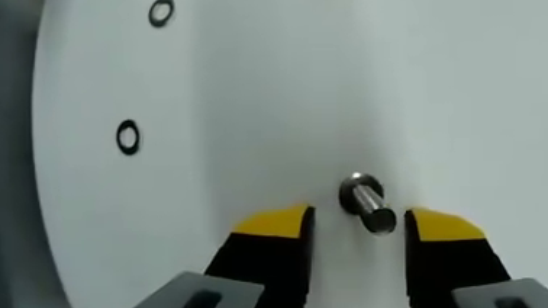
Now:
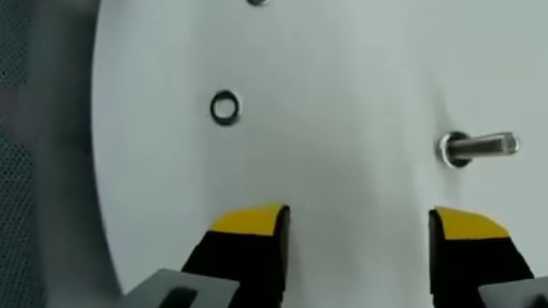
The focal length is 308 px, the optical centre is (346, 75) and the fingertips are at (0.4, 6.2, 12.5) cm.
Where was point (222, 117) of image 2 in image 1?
[127, 146]
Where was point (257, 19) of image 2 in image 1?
[161, 41]
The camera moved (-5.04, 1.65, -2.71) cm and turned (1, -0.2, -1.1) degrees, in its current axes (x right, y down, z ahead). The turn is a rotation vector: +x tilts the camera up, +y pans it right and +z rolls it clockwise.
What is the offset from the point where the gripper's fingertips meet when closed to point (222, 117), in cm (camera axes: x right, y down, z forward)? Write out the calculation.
Match in image 1: (127, 146)
Lens distortion: too large to triangulate
Depth by eye ≈ 15.8 cm
Right of the camera ≈ -6.8 cm
Down from the camera ≈ 2.3 cm
Offset = (right, down, depth) − fingertips = (-6.8, 2.3, 15.8) − (0.4, 6.2, 12.5) = (-7.2, -3.9, 3.3) cm
If I closed now, would that point be between the fingertips? no
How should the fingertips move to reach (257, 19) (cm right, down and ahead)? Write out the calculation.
Match in image 1: (161, 41)
Lens distortion: too large to triangulate
Depth by eye ≈ 17.4 cm
Right of the camera ≈ -5.3 cm
Down from the camera ≈ -3.3 cm
Offset = (right, down, depth) − fingertips = (-5.3, -3.3, 17.4) − (0.4, 6.2, 12.5) = (-5.7, -9.5, 4.9) cm
If I closed now, would that point be between the fingertips? no
